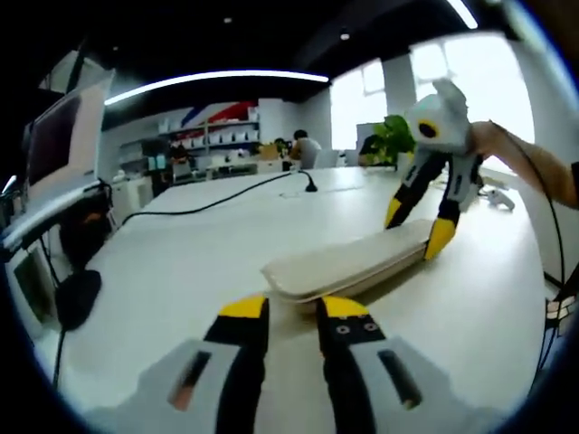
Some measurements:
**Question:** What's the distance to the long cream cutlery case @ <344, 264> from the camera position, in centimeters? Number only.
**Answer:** 14.0

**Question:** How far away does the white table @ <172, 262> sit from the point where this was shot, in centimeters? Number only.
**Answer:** 20.2

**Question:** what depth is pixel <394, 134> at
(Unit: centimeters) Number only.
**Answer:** 82.4

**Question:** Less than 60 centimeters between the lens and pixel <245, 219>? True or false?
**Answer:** true

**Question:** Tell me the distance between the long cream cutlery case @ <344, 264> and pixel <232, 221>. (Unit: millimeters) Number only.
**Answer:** 257

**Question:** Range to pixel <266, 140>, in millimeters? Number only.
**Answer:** 4721

